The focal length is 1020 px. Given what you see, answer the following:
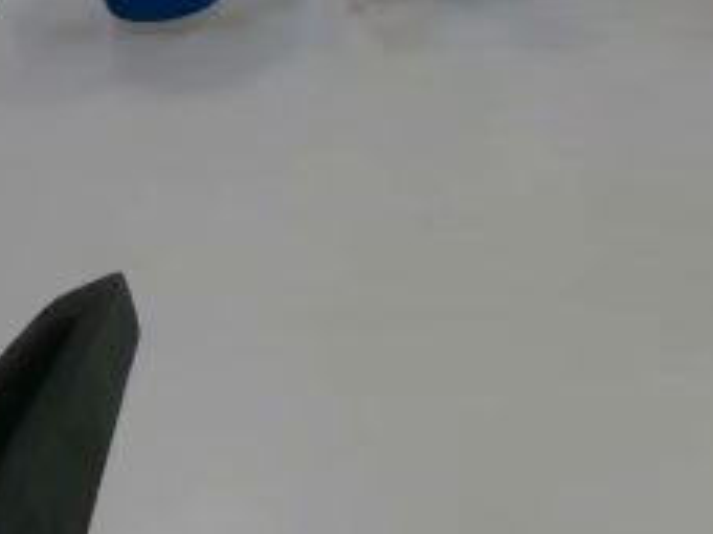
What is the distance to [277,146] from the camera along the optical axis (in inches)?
16.97

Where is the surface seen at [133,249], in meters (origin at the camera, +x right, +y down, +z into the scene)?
(-0.081, -0.006, 0.383)

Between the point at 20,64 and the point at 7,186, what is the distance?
0.111 metres

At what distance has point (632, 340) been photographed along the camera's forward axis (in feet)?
1.039

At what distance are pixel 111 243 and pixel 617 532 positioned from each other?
0.219m

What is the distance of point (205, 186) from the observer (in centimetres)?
41.2

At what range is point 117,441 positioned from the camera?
0.306m

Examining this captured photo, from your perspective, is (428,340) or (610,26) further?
(610,26)

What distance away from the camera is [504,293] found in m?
0.342

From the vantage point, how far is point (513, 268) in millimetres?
352

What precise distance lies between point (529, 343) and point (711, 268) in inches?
2.91

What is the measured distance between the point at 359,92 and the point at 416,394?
0.631 ft

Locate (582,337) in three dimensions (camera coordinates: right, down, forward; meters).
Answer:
(0.073, 0.023, 0.320)

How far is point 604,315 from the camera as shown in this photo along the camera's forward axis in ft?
1.075

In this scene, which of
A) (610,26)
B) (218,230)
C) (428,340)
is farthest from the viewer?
(610,26)

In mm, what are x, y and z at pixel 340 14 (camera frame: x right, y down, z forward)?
(-6, -126, 525)

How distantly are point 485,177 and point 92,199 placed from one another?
15.5 centimetres

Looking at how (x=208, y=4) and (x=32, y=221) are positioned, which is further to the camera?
(x=208, y=4)

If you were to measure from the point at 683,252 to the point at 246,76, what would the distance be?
8.90 inches

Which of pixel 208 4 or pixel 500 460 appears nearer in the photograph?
pixel 500 460

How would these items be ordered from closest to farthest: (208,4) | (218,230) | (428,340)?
(428,340)
(218,230)
(208,4)

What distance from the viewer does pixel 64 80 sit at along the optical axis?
1.623 ft

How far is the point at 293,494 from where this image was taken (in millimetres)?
282
